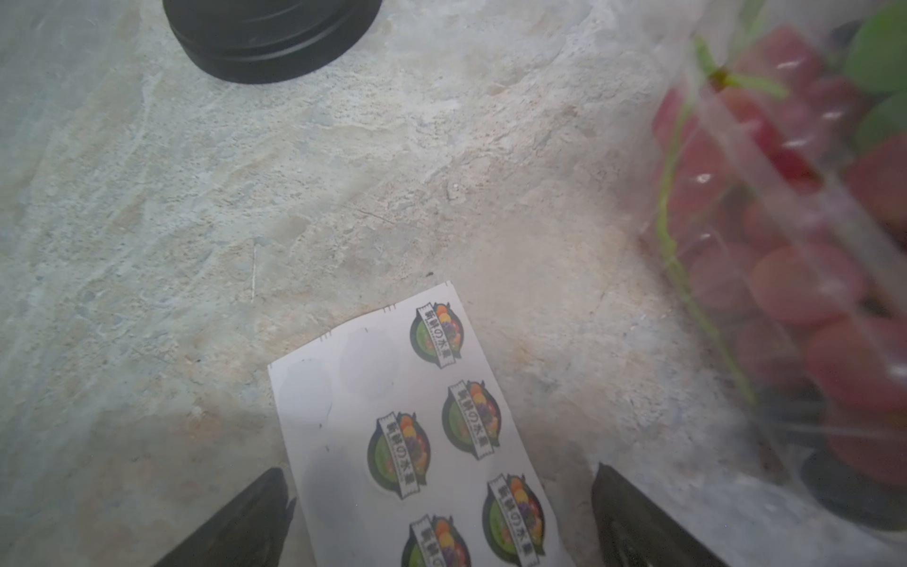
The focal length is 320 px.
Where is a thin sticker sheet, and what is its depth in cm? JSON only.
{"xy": [392, 393], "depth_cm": 10.8}
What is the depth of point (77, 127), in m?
0.158
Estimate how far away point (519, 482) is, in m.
0.097
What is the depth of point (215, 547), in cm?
6.5
